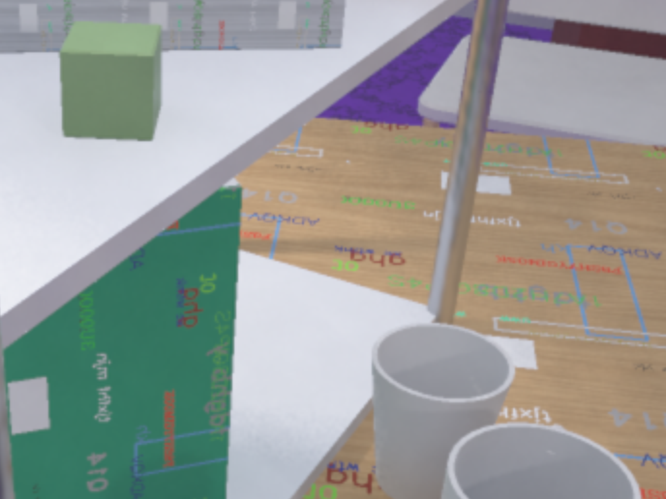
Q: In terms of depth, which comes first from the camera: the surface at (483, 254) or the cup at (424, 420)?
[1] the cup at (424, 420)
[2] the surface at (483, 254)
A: 1
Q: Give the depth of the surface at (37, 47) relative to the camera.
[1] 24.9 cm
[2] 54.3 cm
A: 2
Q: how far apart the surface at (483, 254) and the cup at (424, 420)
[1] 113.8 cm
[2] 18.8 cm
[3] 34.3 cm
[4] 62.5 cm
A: 3
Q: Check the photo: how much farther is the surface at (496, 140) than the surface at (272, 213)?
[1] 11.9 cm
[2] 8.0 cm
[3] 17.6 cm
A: 3
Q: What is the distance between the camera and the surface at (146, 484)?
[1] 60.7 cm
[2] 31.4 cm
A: 1
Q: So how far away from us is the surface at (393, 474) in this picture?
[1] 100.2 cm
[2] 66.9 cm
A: 2
